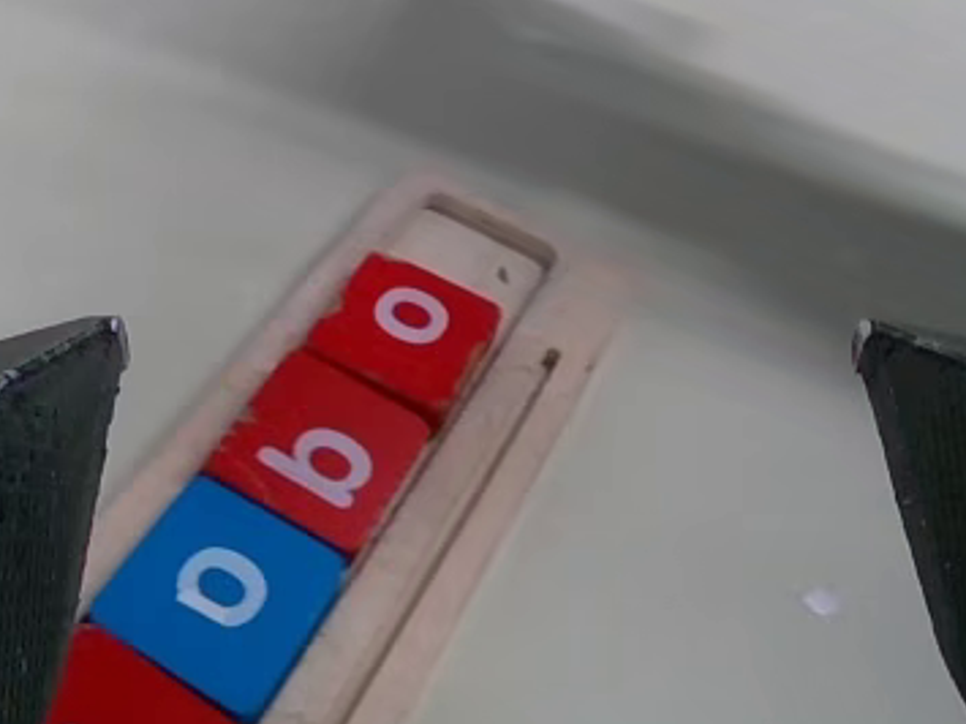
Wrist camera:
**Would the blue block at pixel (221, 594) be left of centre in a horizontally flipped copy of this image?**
no

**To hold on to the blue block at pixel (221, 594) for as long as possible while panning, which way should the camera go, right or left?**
left

